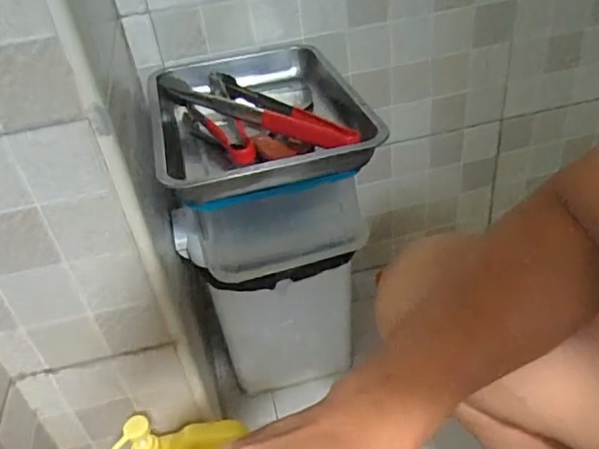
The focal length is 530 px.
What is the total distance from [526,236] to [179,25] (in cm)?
61.6

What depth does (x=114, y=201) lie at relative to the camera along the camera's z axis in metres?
0.521

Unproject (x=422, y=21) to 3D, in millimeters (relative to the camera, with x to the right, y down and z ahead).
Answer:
(207, -342, 894)

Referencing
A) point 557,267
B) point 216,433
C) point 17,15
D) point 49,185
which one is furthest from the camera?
point 216,433

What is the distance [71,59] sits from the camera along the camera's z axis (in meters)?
0.453

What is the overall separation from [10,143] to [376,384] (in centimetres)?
38.2

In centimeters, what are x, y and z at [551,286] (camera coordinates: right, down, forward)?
(16.7, 4.1, 35.4)

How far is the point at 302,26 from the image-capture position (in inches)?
34.73

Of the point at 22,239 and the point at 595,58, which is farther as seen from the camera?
the point at 595,58

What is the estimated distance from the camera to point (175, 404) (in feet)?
2.320

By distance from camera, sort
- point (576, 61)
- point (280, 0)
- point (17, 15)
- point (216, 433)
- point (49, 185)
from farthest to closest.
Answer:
point (576, 61), point (280, 0), point (216, 433), point (49, 185), point (17, 15)

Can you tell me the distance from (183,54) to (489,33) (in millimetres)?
525

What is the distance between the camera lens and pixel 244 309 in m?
0.796

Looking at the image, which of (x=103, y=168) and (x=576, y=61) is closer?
(x=103, y=168)

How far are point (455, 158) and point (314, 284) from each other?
44.6 cm

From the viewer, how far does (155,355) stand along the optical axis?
65.6 centimetres

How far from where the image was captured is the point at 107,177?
0.511 metres

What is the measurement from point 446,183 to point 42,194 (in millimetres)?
800

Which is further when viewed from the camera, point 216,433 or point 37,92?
point 216,433

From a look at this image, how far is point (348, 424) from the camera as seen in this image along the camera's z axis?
27.7 cm

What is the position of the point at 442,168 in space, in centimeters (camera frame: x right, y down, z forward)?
(28.6, -11.3, 106.5)

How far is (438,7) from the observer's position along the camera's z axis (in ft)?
2.921

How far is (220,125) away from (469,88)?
0.512 metres
